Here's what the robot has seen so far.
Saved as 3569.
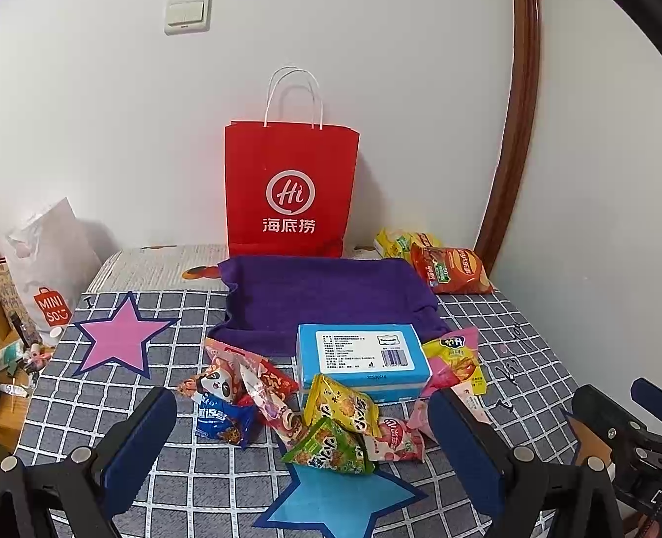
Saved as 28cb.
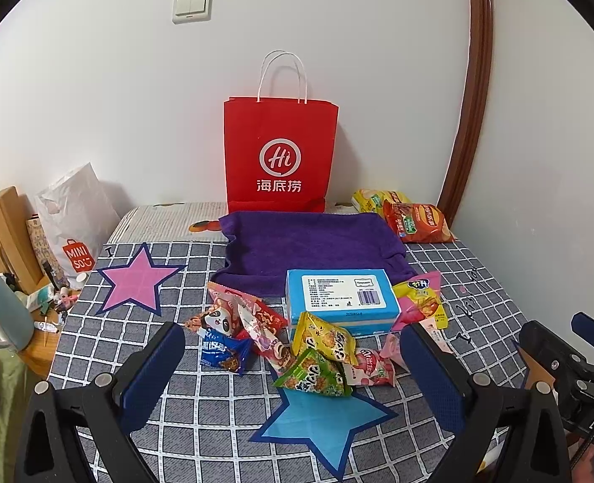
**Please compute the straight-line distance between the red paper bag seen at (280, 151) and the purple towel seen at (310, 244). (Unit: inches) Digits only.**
7.8

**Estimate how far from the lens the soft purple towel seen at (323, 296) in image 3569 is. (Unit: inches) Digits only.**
20.3

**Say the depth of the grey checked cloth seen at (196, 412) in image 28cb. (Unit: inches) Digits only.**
9.1

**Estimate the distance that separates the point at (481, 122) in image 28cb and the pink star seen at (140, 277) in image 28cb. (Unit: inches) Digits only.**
38.3

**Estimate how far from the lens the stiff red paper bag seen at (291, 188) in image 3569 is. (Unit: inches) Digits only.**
20.0

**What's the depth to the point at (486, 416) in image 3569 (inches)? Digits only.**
13.1

